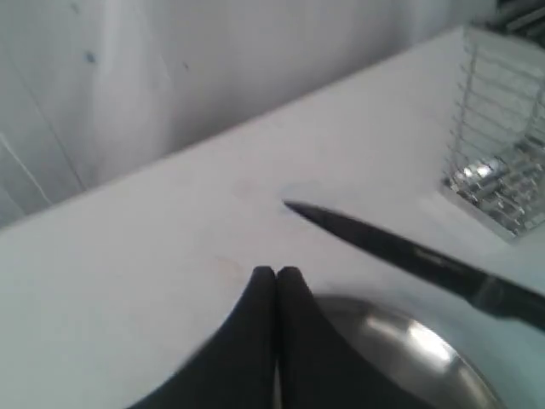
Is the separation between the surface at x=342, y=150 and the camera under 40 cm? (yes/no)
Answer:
no
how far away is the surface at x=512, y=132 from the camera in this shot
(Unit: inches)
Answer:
21.0 in
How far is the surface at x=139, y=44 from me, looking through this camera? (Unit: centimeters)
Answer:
52.8 cm
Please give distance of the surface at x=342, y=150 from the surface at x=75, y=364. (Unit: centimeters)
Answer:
37.6 cm
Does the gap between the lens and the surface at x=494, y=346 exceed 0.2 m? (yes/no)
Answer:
yes
